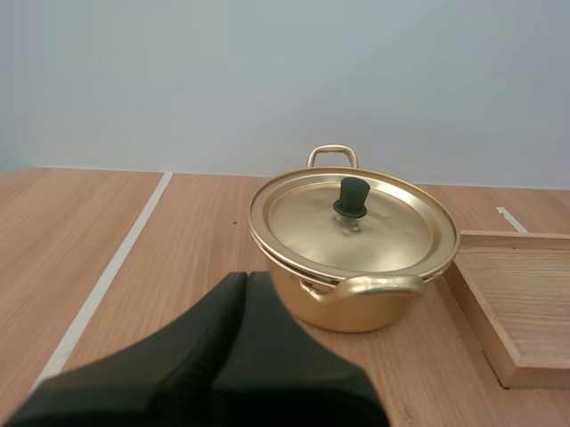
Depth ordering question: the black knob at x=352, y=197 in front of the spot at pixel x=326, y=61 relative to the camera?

Yep

